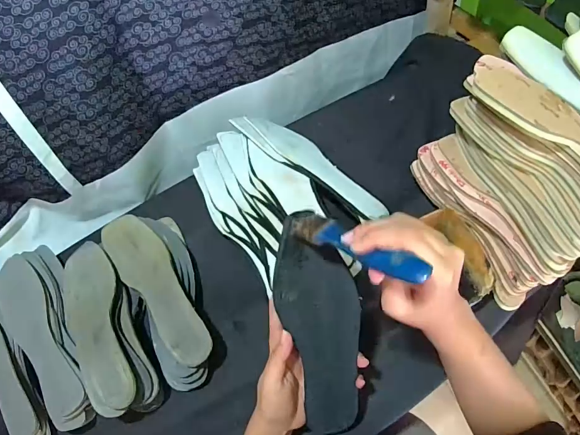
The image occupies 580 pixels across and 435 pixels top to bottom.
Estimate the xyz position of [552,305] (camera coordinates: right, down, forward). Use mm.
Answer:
(578, 195, 694)

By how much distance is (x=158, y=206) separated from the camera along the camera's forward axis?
57.1cm

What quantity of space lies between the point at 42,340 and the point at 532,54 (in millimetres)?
728

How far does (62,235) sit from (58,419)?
1.480 feet

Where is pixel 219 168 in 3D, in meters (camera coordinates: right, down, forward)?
(-0.100, -0.070, 0.542)

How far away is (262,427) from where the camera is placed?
13.41 inches

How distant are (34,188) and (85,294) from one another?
11.32 inches

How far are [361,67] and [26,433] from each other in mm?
1001

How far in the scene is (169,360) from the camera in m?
0.428

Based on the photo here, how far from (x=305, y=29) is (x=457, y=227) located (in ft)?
1.679

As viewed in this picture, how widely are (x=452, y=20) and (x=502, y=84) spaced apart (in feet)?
2.016

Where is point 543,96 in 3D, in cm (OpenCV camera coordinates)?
(27.6, -13.0, 33.9)

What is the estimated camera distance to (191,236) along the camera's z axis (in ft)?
1.822

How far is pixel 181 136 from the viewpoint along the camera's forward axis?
2.529 ft

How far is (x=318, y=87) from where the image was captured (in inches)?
34.47

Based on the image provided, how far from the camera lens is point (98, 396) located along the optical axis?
0.376 metres

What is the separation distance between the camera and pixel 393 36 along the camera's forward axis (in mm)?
892

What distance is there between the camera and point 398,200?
58.3 centimetres
